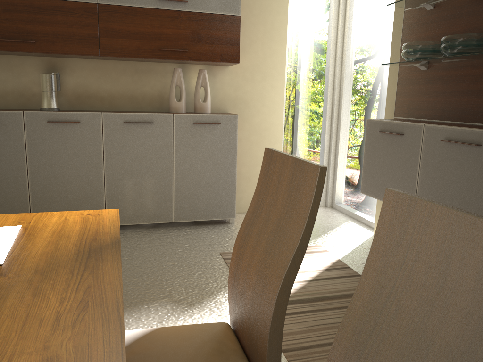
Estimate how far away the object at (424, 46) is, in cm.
276.2
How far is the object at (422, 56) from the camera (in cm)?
277.0
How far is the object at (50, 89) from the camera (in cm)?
341.9
